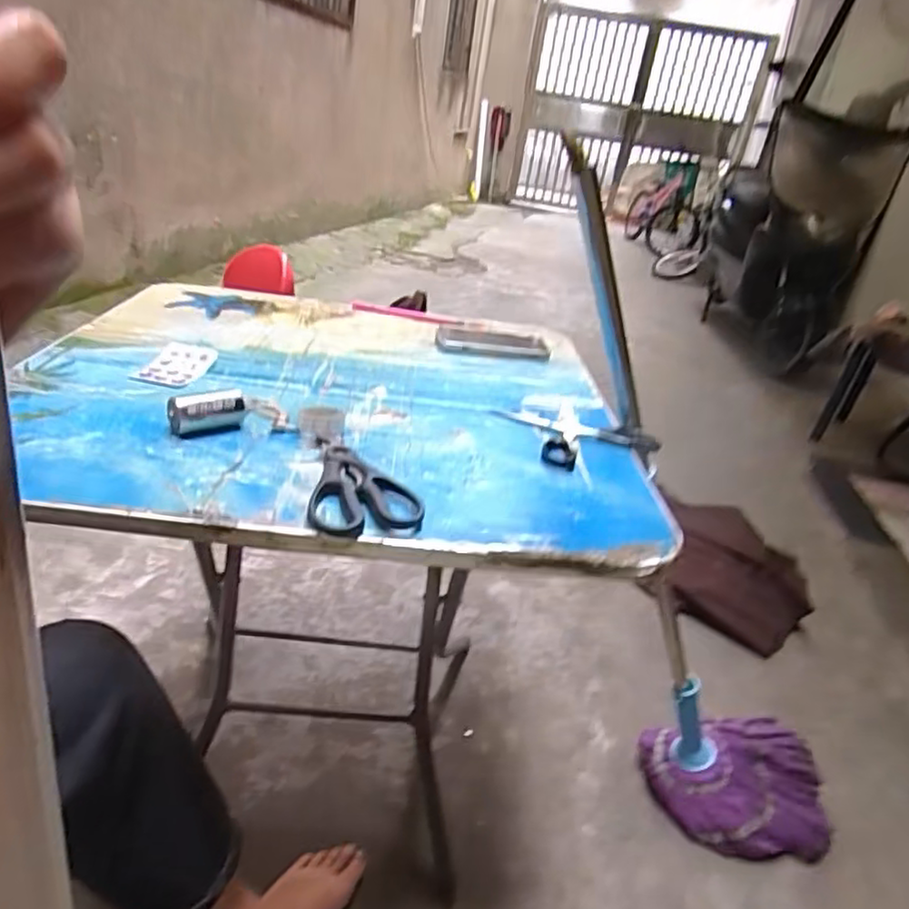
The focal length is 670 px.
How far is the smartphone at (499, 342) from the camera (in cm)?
89.2
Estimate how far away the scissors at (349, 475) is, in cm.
54.2
